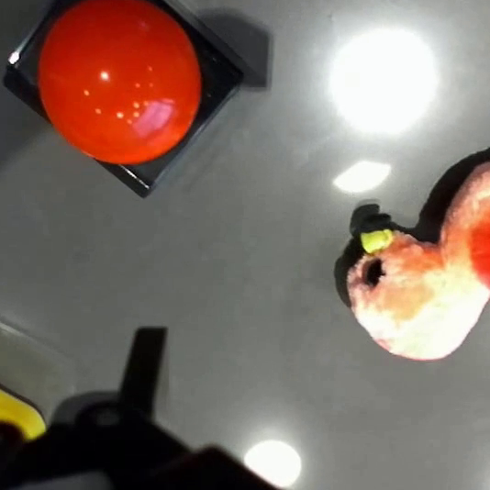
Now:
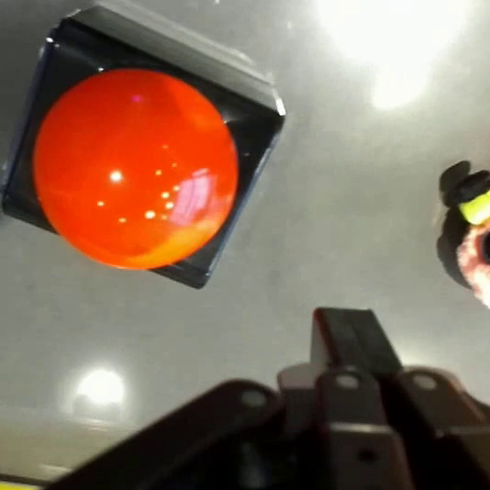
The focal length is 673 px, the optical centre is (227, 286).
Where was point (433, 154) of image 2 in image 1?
[355, 191]
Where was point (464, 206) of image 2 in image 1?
[364, 236]
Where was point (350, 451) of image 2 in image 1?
on the gripper
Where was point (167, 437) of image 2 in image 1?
on the gripper
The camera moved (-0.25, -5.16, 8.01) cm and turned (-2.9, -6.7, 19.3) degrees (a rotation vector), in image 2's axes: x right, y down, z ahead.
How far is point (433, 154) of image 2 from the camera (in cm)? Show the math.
Same point in image 1: (355, 191)
Lens distortion: small
Corrected for the turn = (355, 191) rotated by (2.9, 6.7, -19.3) degrees = (393, 102)
Parallax in y = 102 - 154 = -52 px
Pixels from centre = 102 - 286 = -184 px
Depth = (focal length × move down - pixels from centre × move ahead) / parallax = (673 × (-5.16) - (-184) × 8.01) / (-52) = (-3472.68 - (-1473.84)) / (-52) = -1998.84 / (-52) = 38.4 cm
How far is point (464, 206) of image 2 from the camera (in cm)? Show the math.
Same point in image 1: (364, 236)
Lens distortion: small
Corrected for the turn = (364, 236) rotated by (2.9, 6.7, -19.3) degrees = (417, 143)
Parallax in y = 143 - 206 = -63 px
Pixels from centre = 143 - 286 = -143 px
Depth = (focal length × move down - pixels from centre × move ahead) / parallax = (673 × (-5.16) - (-143) × 8.01) / (-63) = (-3472.68 - (-1145.43)) / (-63) = -2327.25 / (-63) = 36.9 cm
